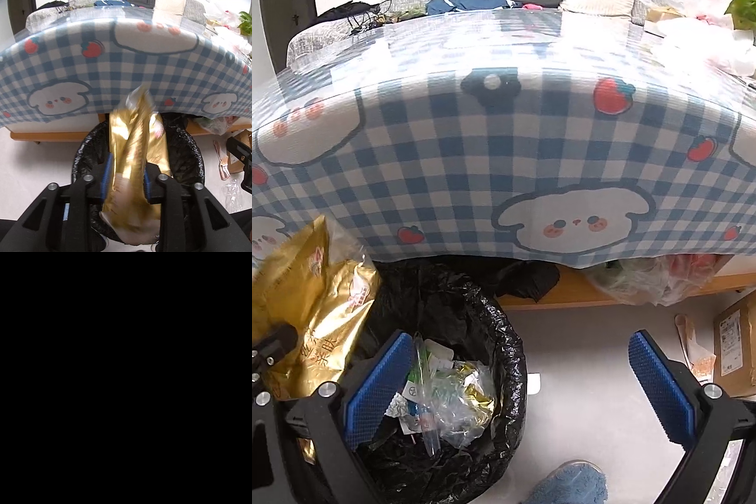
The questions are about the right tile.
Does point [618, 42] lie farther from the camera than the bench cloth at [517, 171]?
Yes
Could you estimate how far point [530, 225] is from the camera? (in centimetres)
Approximately 21.0 centimetres
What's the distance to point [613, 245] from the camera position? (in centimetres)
Approximately 22.9 centimetres
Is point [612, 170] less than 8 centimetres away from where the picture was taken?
No
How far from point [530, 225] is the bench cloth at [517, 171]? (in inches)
Approximately 2.1 inches
